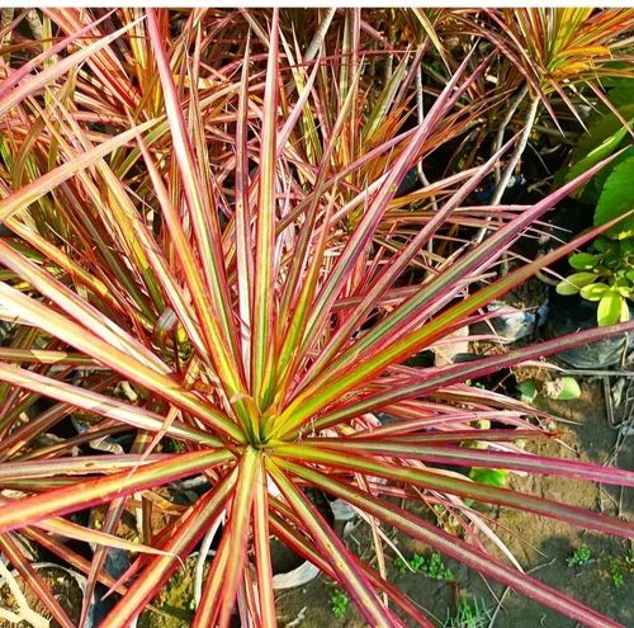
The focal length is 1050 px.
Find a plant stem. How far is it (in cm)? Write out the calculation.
Location: (512, 161)
Edges: (478, 242), (538, 97)
Apparent size = sqrt((538 - 478)**2 + (242 - 97)**2) = 157 px
Physical size ~ 24.0 cm
Distance from the camera = focal length * physical size / apparent size = 1050 * 24.0 / 157 = 160.5 cm
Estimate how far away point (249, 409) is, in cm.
115.4
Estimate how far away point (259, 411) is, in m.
1.160
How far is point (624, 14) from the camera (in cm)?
148.0
